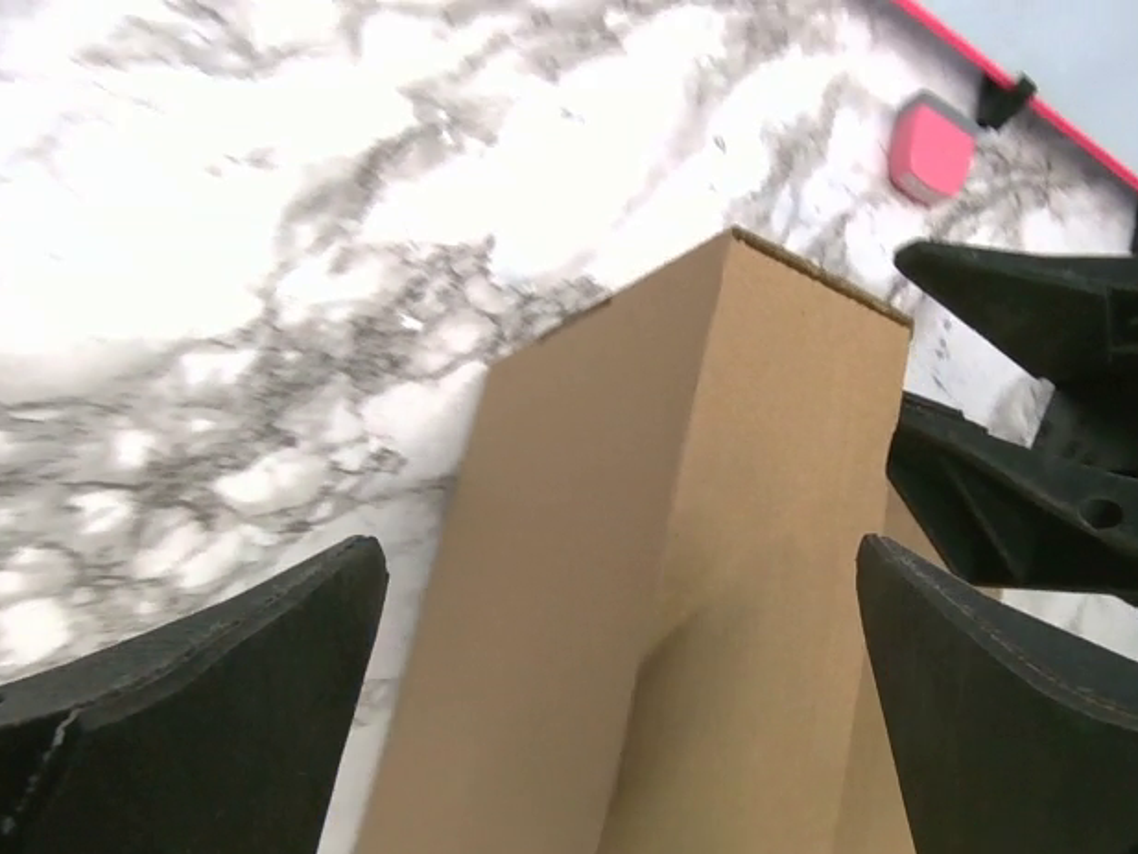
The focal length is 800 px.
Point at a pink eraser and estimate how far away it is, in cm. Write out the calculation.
Position in the image: (934, 128)
Edge pixels: (908, 194), (952, 106)
Apparent span = √((952 - 908)² + (194 - 106)²) = 98 px
Real span ≈ 5.6 cm
Distance from the camera = focal length · real span / apparent span = 800 · 5.6 / 98 = 45.7 cm
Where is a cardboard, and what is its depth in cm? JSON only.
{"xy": [640, 738], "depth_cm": 16.2}
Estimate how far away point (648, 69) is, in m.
0.395
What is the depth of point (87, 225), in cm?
28.9
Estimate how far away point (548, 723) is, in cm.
19.0
